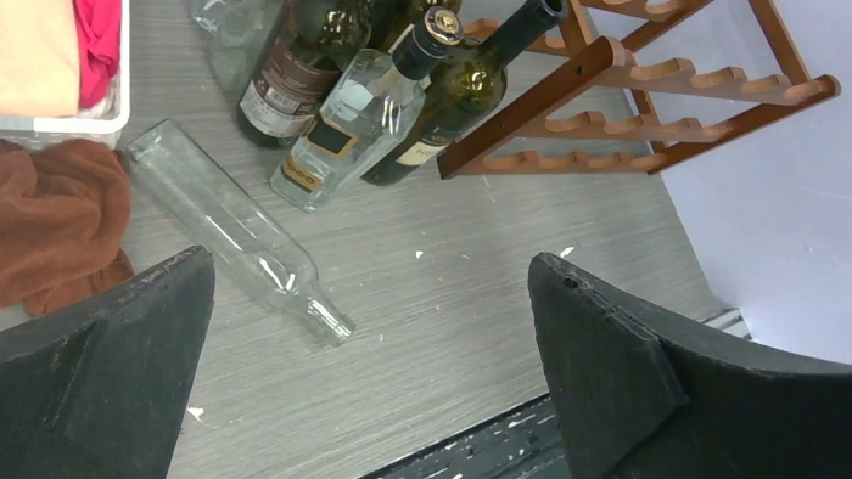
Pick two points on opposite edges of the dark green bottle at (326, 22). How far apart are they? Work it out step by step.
True size: about 6.7 cm
Edges: (288, 4), (367, 42)
Size in pixels = sqrt((367 - 288)^2 + (42 - 4)^2) = 88 px
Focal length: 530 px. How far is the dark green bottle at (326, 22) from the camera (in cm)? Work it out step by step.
Distance = focal length * true size / size in pixels = 530 * 6.7 / 88 = 40.4 cm
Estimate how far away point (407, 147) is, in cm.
52.1
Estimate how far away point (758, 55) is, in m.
0.76
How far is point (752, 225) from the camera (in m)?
0.80
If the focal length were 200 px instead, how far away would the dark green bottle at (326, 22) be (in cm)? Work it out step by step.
Distance = focal length * true size / size in pixels = 200 * 6.7 / 88 = 15.2 cm
